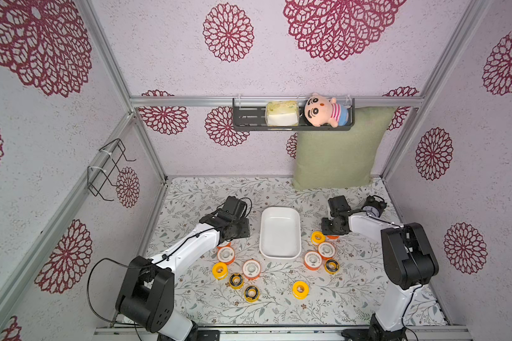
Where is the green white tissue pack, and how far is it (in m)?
(278, 114), 0.922 m
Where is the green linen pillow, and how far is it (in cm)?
(324, 158), 103.2 cm
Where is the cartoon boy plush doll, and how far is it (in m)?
(320, 111), 0.858 m
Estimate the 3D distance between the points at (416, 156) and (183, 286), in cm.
112.5
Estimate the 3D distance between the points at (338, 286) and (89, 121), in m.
1.031
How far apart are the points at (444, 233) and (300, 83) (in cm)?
79.2
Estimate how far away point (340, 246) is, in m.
0.982
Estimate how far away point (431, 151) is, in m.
0.951
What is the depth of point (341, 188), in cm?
119.0
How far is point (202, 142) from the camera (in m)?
1.125
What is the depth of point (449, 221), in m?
0.860
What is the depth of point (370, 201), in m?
1.034
